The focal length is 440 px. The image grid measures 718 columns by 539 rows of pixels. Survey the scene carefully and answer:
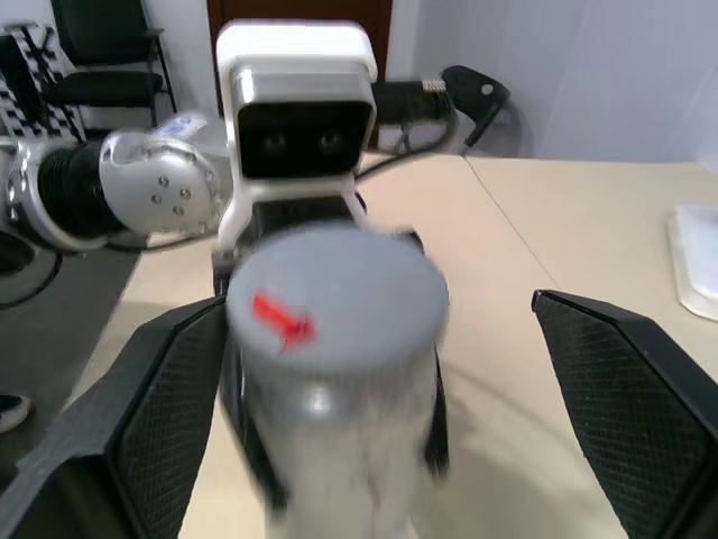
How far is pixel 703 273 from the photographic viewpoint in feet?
1.421

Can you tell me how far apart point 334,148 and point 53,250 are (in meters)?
0.216

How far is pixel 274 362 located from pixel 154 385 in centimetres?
2.2

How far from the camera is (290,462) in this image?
9.7cm

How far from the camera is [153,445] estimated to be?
6.3 cm

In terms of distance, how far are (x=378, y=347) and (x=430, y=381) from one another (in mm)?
22

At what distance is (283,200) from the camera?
16.9 centimetres

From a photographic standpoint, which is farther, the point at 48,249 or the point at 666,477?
the point at 48,249

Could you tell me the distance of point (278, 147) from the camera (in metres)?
0.143

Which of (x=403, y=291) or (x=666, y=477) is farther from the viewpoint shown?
(x=403, y=291)

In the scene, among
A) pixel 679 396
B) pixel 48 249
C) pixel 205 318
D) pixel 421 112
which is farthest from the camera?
pixel 48 249

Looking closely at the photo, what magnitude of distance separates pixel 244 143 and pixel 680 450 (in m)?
0.127

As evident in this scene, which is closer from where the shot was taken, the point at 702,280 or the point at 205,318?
the point at 205,318

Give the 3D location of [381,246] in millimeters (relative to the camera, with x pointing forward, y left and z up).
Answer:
(107, -8, 4)

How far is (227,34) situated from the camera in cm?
12.8

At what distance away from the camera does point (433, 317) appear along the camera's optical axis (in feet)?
0.290

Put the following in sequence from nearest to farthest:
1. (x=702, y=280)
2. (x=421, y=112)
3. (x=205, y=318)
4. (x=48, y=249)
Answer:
(x=205, y=318) → (x=421, y=112) → (x=48, y=249) → (x=702, y=280)

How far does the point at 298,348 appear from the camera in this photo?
8.1 cm

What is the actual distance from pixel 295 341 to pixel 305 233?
0.038 metres

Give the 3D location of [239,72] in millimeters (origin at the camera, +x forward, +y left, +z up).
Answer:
(126, 31, 54)

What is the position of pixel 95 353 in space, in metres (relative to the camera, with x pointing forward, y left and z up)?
(0.320, 0.183, -0.064)

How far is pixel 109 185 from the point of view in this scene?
0.771 ft

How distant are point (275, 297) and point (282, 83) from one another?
6.6 cm
